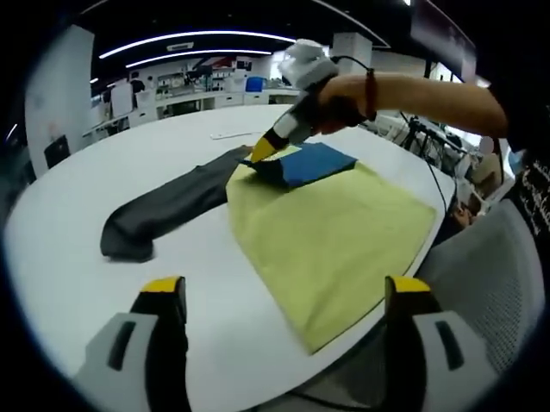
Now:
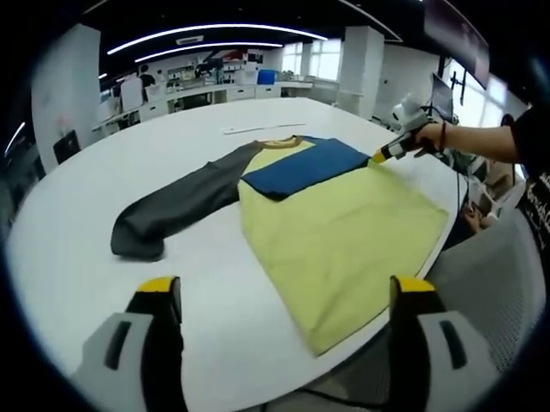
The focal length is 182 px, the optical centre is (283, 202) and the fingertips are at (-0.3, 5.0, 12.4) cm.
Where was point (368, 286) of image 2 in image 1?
[358, 282]
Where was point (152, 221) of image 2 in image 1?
[141, 223]
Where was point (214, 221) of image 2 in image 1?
[203, 222]
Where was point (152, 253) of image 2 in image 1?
[142, 254]
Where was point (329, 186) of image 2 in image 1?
[317, 187]
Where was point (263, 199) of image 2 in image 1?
[251, 200]
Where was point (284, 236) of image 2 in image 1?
[273, 235]
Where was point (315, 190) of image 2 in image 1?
[303, 191]
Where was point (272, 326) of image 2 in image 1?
[265, 324]
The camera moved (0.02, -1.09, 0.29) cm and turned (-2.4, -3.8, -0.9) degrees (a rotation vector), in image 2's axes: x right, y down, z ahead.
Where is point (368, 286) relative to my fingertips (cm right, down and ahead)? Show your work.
Match in image 1: (358, 282)
Lens distortion: too large to triangulate
Depth by eye ≈ 17.8 cm
Right of the camera ≈ 9.9 cm
Down from the camera ≈ 9.8 cm
From the fingertips = (right, down, depth) - fingertips = (9.9, 9.8, 17.8) - (-0.3, 5.0, 12.4) = (10.2, 4.8, 5.4) cm
Between the fingers? no
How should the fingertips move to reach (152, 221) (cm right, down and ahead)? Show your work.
Match in image 1: (141, 223)
Lens distortion: too large to triangulate
Depth by eye ≈ 22.1 cm
Right of the camera ≈ -19.7 cm
Down from the camera ≈ 2.9 cm
From the fingertips = (right, down, depth) - fingertips = (-19.7, 2.9, 22.1) - (-0.3, 5.0, 12.4) = (-19.4, -2.1, 9.7) cm
Between the fingers? no
